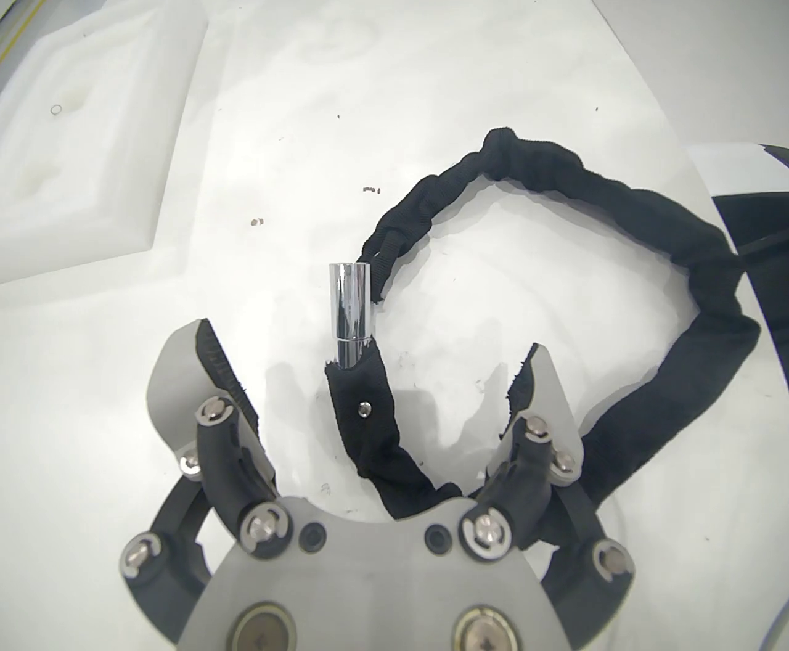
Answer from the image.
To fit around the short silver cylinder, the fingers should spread 1.7cm.
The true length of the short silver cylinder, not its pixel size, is 4.5cm.
